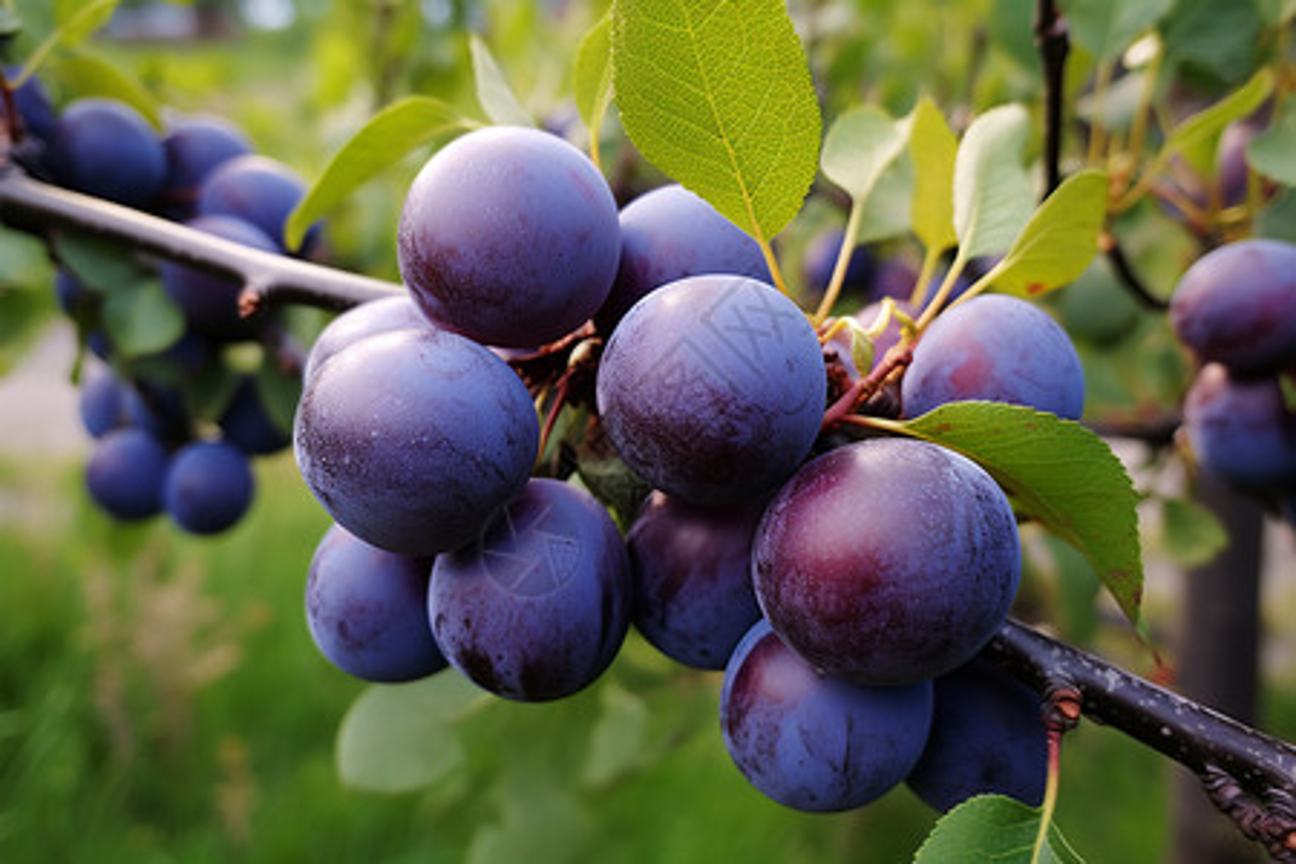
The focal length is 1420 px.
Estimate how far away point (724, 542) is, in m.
0.254
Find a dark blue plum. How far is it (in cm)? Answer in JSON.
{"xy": [888, 560], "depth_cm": 21.8}
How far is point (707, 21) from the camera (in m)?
0.231
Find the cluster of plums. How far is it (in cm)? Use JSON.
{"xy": [715, 462], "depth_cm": 22.5}
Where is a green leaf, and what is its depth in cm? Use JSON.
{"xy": [1052, 482], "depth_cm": 23.4}
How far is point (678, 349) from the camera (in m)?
0.222
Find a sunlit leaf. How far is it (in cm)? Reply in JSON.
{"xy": [375, 154], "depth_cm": 29.7}
